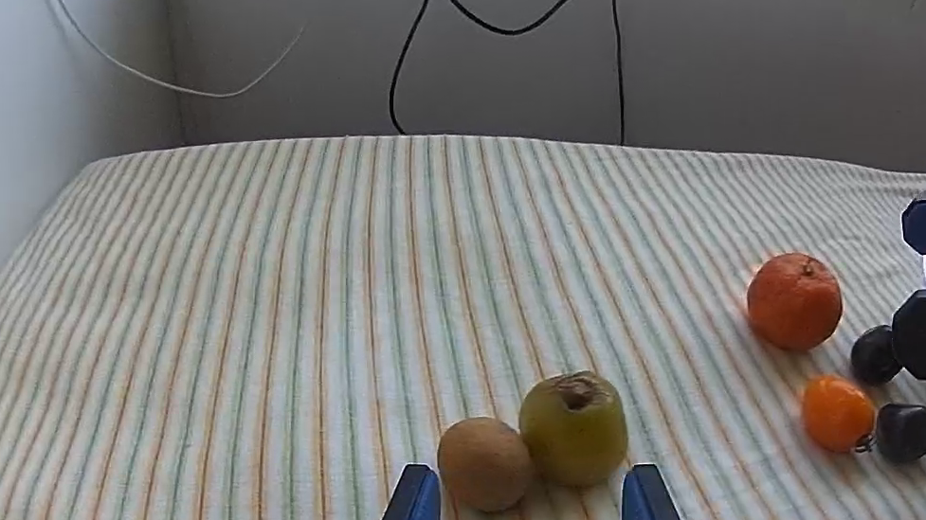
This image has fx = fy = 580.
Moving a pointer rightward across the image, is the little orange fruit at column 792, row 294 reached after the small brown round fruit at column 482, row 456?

yes

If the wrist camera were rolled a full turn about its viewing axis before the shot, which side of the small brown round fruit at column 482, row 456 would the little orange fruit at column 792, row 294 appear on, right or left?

right

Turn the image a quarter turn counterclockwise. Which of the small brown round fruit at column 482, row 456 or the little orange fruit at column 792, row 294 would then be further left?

the little orange fruit

